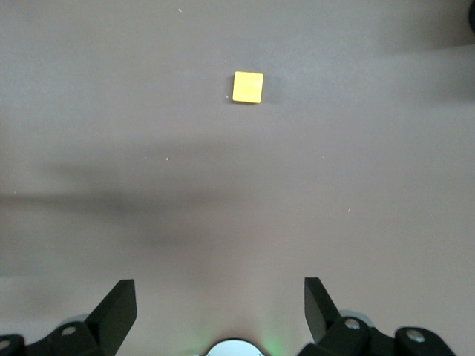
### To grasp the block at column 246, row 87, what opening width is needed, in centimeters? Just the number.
5

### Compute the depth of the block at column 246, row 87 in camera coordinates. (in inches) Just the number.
20

